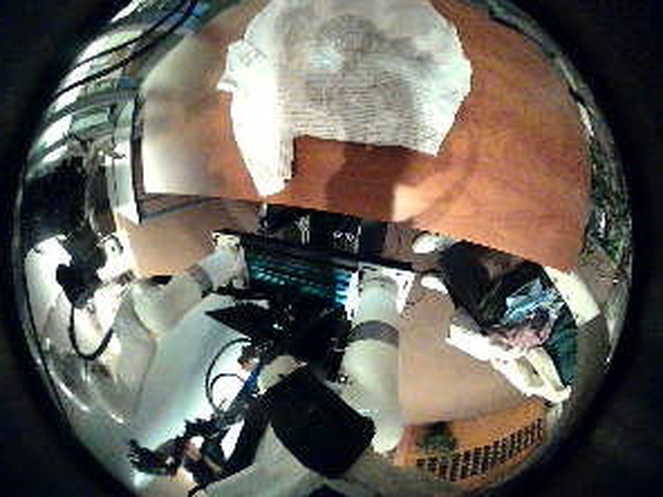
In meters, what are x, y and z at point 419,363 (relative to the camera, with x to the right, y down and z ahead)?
(0.990, 1.271, 1.525)

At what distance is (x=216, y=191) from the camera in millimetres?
349

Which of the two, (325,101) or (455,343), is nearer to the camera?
(325,101)

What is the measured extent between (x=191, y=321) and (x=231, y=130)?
2.323 ft

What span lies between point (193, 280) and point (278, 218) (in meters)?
0.311

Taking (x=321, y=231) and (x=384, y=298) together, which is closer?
(x=384, y=298)

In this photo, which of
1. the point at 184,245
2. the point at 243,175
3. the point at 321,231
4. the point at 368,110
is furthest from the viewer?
the point at 184,245

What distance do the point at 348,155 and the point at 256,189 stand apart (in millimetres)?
197

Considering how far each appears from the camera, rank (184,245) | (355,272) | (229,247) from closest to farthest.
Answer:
(355,272) < (229,247) < (184,245)

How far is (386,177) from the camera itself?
9.88 inches

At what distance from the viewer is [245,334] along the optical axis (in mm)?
361

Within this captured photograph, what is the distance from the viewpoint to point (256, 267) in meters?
0.481

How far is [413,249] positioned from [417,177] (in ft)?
2.726

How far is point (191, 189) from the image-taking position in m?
0.371

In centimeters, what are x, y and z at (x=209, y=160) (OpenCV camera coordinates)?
(-29.5, -21.6, 31.8)

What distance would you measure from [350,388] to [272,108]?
45.6cm

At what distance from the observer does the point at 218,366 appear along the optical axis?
590 millimetres

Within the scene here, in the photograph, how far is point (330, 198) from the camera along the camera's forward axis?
289 mm

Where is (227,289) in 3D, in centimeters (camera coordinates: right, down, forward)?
(-33.8, 13.8, 48.5)

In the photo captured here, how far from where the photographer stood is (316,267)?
0.421 m

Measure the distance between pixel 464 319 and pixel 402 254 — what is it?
1.955 ft

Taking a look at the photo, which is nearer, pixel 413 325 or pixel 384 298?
pixel 384 298

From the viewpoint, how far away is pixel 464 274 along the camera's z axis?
0.603m
